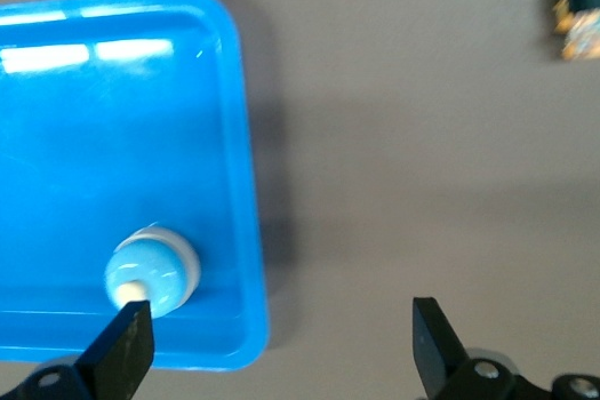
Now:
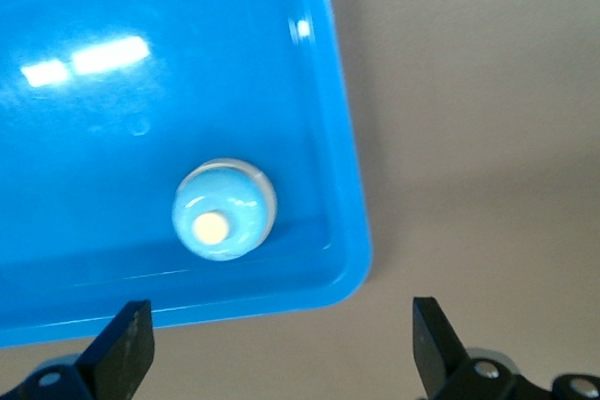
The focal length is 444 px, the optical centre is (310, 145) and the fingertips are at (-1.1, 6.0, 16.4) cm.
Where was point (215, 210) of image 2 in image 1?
[136, 280]
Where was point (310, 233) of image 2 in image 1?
[224, 301]
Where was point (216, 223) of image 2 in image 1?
[137, 290]
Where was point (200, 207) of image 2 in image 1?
[125, 275]
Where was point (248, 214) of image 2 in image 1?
[167, 283]
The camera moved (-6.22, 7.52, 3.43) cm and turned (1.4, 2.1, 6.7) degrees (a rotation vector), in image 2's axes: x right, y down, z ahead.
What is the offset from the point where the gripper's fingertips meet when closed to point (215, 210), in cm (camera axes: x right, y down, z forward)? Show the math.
In image 1: (136, 280)
Lens distortion: small
Corrected for the turn = (136, 280) rotated by (-1.4, -2.1, -6.7) degrees = (134, 315)
Disparity in y = 315 - 210 = 105 px
Pixels from centre = 315 - 145 = 170 px
Depth = (focal length * move down - pixels from centre * move ahead) / disparity = (444 * 7.52 - 170 * 3.43) / 105 = (3338.88 - 583.1) / 105 = 2755.78 / 105 = 26.2 cm
Right of the camera = (x - centre x) * depth / focal length = (215 - 310) * 26.2 / 444 = -5.6 cm
Down from the camera = (y - centre y) * depth / focal length = (210 - 145) * 26.2 / 444 = 3.8 cm
Offset = (right, down, depth) - fingertips = (-5.6, 3.8, 26.2) - (-1.1, 6.0, 16.4) = (-4.5, -2.2, 9.8) cm
Between the fingers? no
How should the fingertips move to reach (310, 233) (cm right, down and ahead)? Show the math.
In image 1: (224, 301)
Lens distortion: small
Corrected for the turn = (224, 301) rotated by (-1.4, -2.1, -6.7) degrees = (226, 325)
Disparity in y = 325 - 233 = 92 px
Pixels from centre = 325 - 145 = 180 px
Depth = (focal length * move down - pixels from centre * move ahead) / disparity = (444 * 7.52 - 180 * 3.43) / 92 = (3338.88 - 617.4) / 92 = 2721.48 / 92 = 29.6 cm
Right of the camera = (x - centre x) * depth / focal length = (310 - 310) * 29.6 / 444 = 0.0 cm
Down from the camera = (y - centre y) * depth / focal length = (233 - 145) * 29.6 / 444 = 5.9 cm
Offset = (right, down, depth) - fingertips = (0.0, 5.9, 29.6) - (-1.1, 6.0, 16.4) = (1.1, -0.1, 13.2) cm
Between the fingers? no
